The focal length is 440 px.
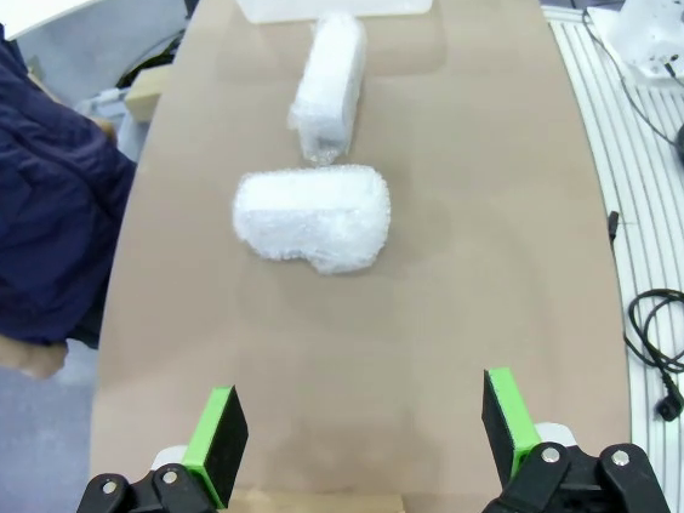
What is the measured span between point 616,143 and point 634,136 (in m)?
0.051

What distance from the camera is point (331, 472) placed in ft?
1.290

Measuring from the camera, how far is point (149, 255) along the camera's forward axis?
1.649 feet

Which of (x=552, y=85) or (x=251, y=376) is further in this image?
(x=552, y=85)

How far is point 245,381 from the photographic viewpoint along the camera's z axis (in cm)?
43.6

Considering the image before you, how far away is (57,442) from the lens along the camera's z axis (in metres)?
1.350

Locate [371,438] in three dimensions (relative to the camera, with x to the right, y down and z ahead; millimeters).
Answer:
(28, 176, 402)

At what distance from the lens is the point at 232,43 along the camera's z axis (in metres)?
0.624

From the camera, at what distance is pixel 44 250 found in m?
0.557

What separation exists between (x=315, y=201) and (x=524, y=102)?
0.328 metres

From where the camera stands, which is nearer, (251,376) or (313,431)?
(313,431)

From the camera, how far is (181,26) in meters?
2.006

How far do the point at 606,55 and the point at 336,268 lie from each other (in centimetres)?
74.2

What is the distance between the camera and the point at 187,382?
0.441 m

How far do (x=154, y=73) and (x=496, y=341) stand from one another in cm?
169.9

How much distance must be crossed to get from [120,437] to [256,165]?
1.183 ft

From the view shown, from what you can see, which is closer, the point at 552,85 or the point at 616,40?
the point at 552,85

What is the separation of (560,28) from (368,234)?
721mm

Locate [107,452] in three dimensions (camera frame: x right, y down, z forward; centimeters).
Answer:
(-27.0, 22.1, 41.9)

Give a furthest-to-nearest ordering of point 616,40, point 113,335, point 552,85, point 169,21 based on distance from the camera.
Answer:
point 169,21 → point 616,40 → point 552,85 → point 113,335

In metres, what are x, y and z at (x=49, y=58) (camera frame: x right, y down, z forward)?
(-1.792, -1.206, 2.079)

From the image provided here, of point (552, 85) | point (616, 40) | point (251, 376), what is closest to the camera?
point (251, 376)

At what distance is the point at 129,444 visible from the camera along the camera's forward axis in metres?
0.421
